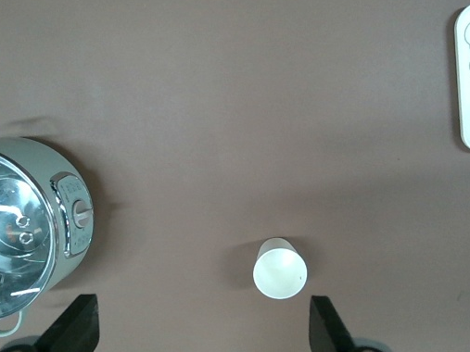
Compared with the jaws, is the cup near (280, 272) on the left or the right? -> Pretty sure it's right.
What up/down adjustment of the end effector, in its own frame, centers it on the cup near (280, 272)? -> Move the gripper 10.7 cm down.
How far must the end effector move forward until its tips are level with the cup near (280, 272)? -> Roughly 35.4 cm.
